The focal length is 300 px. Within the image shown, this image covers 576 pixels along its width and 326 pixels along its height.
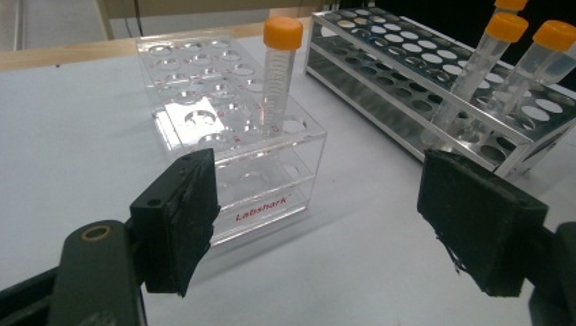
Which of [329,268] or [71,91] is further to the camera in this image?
[71,91]

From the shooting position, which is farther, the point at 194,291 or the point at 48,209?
the point at 48,209

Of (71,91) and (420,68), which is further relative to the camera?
(71,91)

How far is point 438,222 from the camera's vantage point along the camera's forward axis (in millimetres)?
93

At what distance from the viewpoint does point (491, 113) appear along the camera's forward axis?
206 mm

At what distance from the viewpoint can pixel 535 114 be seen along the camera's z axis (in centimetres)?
21.1

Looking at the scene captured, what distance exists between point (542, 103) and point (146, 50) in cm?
30.7

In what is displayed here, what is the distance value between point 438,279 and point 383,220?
51 mm

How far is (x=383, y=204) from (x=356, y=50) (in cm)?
17.7

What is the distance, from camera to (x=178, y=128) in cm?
16.3

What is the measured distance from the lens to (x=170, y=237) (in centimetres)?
6.7

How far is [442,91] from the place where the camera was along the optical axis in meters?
0.23

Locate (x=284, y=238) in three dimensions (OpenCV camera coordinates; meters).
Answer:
(-0.001, 0.052, 0.200)

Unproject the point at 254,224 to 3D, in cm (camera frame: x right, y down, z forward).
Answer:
(-2.1, 4.2, 19.9)

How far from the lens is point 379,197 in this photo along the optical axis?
236mm

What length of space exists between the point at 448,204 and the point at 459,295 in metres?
0.13

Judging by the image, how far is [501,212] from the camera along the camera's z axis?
6.9 centimetres

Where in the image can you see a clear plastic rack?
[223, 129]
